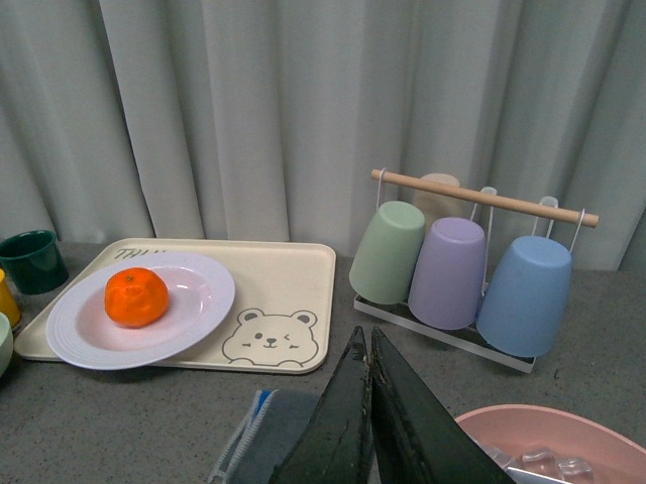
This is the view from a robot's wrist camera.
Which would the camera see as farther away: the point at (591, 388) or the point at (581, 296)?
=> the point at (581, 296)
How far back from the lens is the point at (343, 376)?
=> around 0.080m
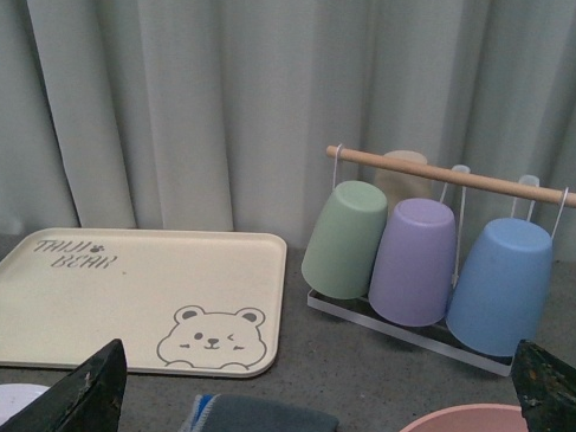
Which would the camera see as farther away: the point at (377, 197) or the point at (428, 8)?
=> the point at (428, 8)
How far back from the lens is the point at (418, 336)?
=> around 0.496m
